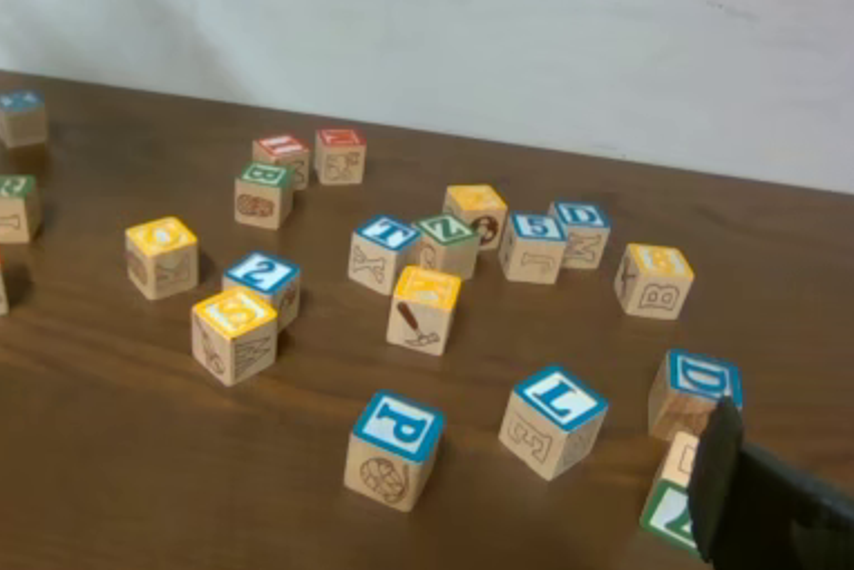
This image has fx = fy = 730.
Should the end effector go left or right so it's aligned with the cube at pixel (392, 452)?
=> Right, no doubt.
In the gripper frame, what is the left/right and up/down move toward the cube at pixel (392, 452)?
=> The gripper should go 1.0 inches right and 4.5 inches down.
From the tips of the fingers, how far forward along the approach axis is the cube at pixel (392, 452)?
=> About 5.9 inches, forward only.
